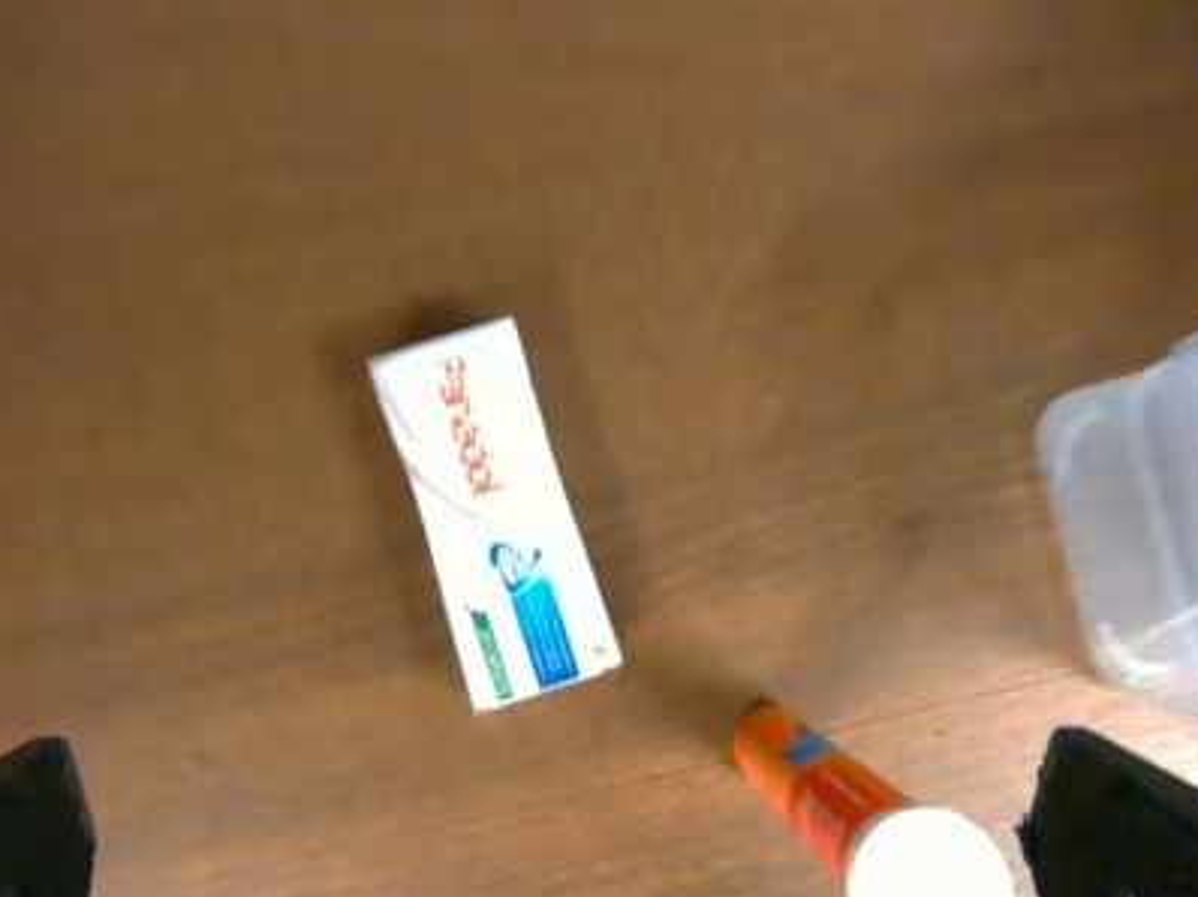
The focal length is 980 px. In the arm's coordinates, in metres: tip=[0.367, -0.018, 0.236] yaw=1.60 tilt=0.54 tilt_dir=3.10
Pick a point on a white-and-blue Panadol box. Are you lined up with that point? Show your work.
White-and-blue Panadol box: pixel (537, 639)
Going straight down, the gripper lands at: (539, 599)
Offset right in the picture ≈ -0.001 m
Offset up in the picture ≈ -0.013 m
Picture right, in the arm's axes = (cos(yaw), sin(yaw)) = (cos(1.60), sin(1.60)) = (-0.029, 1.000)
Picture up, in the arm's axes = (-sin(yaw), cos(yaw)) = (-1.000, -0.029)
Move = offset right · picture right + offset up · picture up = -0.001 · (-0.029, 1.000) + (-0.013) · (-1.000, -0.029) = (0.013, -0.001) m
New position = tip + move = (0.367, -0.018) + (0.013, -0.001) = (0.380, -0.019) m
Length of the move = √(0.013² + (-0.001)²) = 0.013 m
Lined up (within 0.02 m)? 0.013 < 0.02, so yes
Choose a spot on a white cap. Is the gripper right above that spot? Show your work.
White cap: pixel (931, 880)
Going straight down, the gripper lands at: (539, 599)
Offset right in the picture ≈ 0.085 m
Offset up in the picture ≈ -0.052 m
Picture right, in the arm's axes = (cos(yaw), sin(yaw)) = (cos(1.60), sin(1.60)) = (-0.029, 1.000)
Picture up, in the arm's axes = (-sin(yaw), cos(yaw)) = (-1.000, -0.029)
Move = offset right · picture right + offset up · picture up = 0.085 · (-0.029, 1.000) + (-0.052) · (-1.000, -0.029) = (0.050, 0.087) m
New position = tip + move = (0.367, -0.018) + (0.050, 0.087) = (0.417, 0.069) m
Length of the move = √(0.050² + 0.087²) = 0.100 m
Lined up (within 0.02 m)? 0.100 ≥ 0.02, so no
